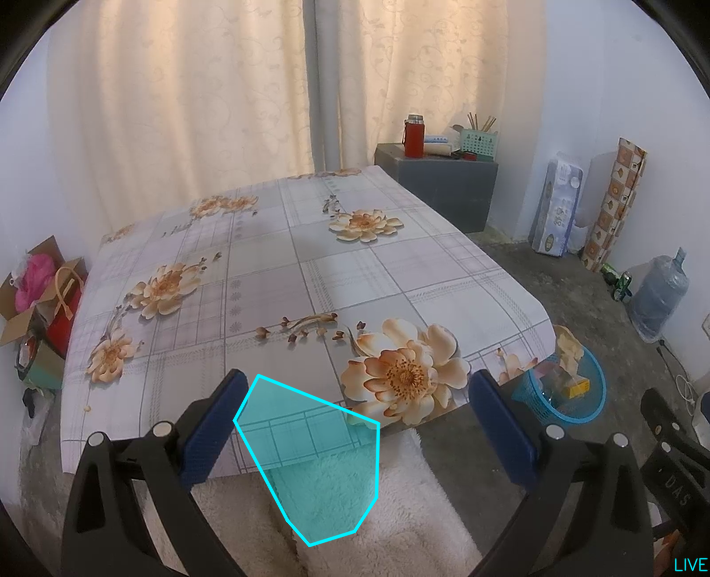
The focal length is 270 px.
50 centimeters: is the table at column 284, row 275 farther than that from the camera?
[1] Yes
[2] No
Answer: 2
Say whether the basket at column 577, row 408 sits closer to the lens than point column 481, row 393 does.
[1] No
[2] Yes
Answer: 1
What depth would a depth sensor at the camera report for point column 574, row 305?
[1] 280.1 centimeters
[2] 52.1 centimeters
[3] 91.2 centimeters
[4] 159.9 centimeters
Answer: 3
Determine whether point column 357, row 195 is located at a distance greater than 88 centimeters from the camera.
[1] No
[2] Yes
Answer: 1
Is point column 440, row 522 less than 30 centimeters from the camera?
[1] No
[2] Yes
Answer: 2
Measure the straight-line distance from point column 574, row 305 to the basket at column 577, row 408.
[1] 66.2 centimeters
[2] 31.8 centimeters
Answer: 1
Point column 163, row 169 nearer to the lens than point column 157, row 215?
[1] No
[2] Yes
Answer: 1
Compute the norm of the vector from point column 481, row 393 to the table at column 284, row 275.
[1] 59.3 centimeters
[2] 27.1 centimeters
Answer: 2
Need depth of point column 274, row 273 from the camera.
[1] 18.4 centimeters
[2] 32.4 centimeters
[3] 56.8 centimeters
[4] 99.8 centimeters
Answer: 2
